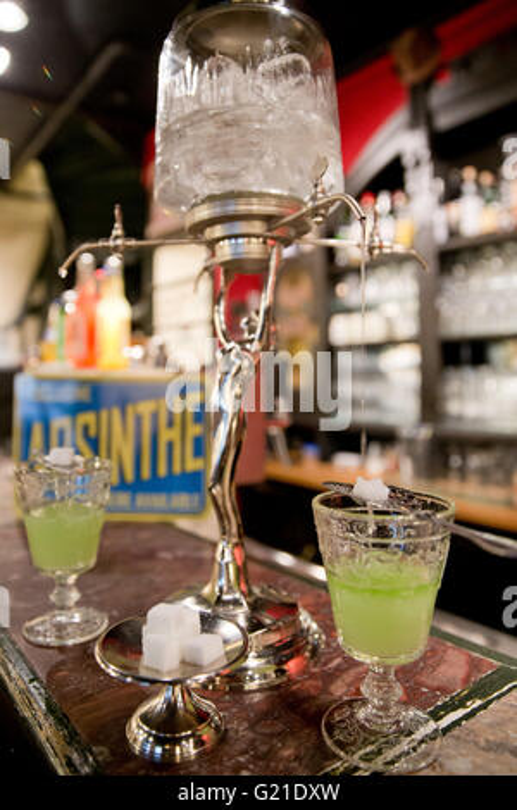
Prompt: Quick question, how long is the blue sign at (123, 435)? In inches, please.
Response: Approximately 10.5 inches

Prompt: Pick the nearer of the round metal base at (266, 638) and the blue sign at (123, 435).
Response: The round metal base

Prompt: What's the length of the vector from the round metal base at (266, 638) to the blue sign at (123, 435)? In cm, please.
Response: Approximately 47.4 centimetres

